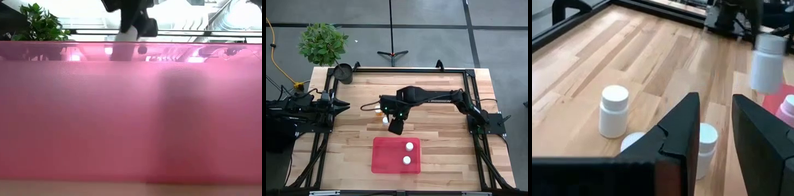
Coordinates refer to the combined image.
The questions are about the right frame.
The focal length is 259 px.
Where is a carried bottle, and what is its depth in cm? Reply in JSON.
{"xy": [769, 64], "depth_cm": 31.5}
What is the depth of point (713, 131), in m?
0.34
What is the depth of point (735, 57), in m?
0.69
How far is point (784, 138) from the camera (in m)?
0.07
